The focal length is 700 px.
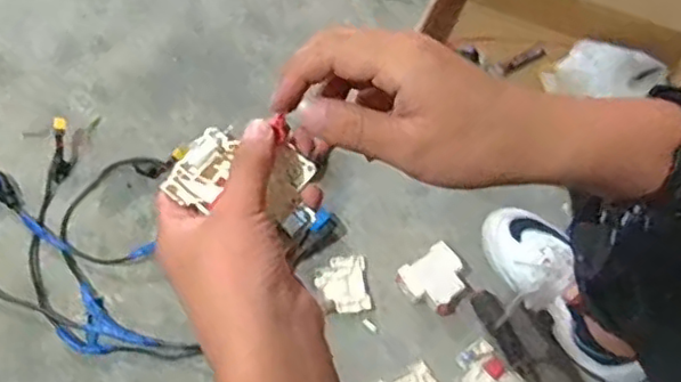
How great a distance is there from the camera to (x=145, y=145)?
104.4 centimetres

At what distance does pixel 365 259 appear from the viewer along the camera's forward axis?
37.80 inches

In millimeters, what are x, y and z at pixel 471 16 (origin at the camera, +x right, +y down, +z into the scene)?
(212, -284, 1152)

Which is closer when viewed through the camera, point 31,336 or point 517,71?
point 31,336

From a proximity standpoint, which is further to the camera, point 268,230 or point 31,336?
point 31,336

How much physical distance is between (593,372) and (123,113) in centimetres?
74.6

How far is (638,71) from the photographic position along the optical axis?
3.443 feet

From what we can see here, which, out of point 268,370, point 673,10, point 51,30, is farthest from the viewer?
point 51,30

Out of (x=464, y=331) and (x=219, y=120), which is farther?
(x=219, y=120)

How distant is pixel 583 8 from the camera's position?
3.508 ft

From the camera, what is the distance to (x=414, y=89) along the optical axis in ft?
1.13

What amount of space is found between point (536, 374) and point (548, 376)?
0.54 inches

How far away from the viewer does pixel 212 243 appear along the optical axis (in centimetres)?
33.4

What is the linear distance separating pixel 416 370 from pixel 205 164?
598 mm

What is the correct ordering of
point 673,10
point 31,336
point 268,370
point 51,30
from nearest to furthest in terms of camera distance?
point 268,370
point 31,336
point 673,10
point 51,30

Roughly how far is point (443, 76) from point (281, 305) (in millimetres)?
135

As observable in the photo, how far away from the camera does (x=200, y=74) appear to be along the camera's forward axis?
3.620ft

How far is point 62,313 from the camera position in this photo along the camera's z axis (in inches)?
36.45

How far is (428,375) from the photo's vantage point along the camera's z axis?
35.58 inches

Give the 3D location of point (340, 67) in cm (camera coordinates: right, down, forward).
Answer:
(0.0, -6.2, 34.9)

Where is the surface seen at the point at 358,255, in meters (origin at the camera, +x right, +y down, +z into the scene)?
(0.024, 0.088, 0.959)

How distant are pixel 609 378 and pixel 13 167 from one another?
33.52 inches

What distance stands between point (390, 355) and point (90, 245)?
44.1 centimetres
